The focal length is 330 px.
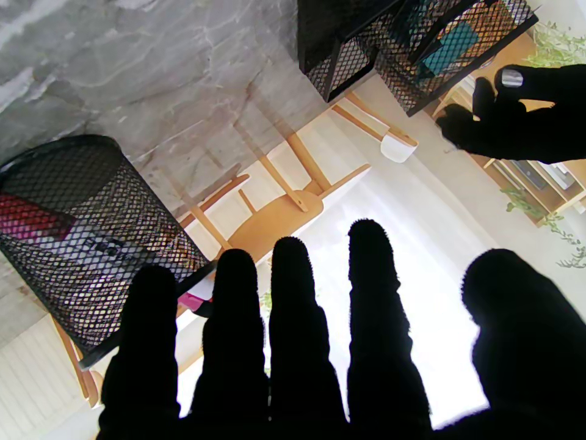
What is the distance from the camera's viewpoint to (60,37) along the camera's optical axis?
123mm

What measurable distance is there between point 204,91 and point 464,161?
41.3 cm

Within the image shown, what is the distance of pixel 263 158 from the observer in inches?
19.65

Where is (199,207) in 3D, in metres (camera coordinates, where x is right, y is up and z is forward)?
(-0.133, 0.018, 0.487)

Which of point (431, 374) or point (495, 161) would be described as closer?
point (431, 374)

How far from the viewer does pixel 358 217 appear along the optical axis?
470 millimetres

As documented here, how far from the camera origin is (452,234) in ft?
1.508

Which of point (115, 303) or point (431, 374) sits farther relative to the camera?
point (431, 374)

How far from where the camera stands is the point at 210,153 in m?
0.340

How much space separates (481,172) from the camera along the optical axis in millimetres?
484

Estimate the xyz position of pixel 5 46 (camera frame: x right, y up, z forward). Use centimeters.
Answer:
(-9.3, 5.6, 11.3)

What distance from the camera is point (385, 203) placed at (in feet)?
1.558

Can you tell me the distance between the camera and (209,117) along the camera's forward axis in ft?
0.866

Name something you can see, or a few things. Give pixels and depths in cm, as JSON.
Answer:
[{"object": "cup", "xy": [71, 239], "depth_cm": 17.6}, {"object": "red-capped marker", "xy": [22, 220], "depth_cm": 16.9}, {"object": "tray", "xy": [407, 43], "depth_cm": 22.7}]

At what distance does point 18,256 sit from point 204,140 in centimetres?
16.4

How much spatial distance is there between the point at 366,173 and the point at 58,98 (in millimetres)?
400

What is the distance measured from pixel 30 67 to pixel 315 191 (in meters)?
0.378

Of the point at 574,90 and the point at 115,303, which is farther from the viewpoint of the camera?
the point at 574,90
